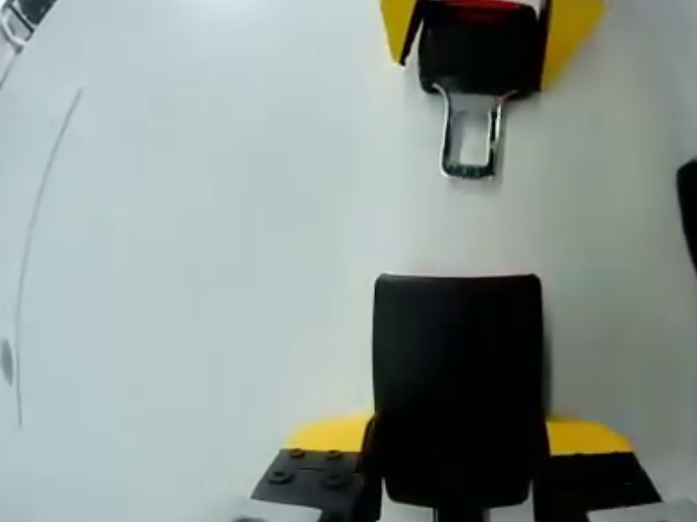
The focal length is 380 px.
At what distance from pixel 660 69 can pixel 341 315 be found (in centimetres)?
19.4

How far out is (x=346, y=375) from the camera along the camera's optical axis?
0.142 meters

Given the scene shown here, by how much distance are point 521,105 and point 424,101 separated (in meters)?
0.043

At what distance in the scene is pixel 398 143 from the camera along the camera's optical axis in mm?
155

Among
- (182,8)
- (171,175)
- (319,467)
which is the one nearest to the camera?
(319,467)

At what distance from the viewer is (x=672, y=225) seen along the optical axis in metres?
0.113

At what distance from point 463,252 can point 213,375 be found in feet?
0.394

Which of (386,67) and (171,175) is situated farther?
(171,175)

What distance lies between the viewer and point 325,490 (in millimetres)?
71

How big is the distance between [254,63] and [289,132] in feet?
0.196

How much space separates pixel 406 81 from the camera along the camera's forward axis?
0.161 m

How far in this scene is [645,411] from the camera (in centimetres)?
10.4

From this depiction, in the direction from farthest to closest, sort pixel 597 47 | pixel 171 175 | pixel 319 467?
pixel 171 175 > pixel 597 47 > pixel 319 467

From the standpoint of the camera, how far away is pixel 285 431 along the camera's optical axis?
145 mm

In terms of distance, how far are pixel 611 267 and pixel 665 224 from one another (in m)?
0.033

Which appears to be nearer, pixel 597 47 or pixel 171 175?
pixel 597 47

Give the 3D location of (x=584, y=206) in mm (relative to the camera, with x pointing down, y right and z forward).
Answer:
(-21, 91, 126)

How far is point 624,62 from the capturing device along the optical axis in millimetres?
131

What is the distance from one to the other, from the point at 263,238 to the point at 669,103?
0.656 ft

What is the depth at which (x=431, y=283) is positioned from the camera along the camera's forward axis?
10.6 cm

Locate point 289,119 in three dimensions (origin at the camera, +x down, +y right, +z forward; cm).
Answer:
(-6.6, -3.1, 17.5)

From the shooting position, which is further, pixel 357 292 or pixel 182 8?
pixel 182 8

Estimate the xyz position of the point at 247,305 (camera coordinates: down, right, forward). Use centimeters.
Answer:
(1.9, -4.4, 16.0)
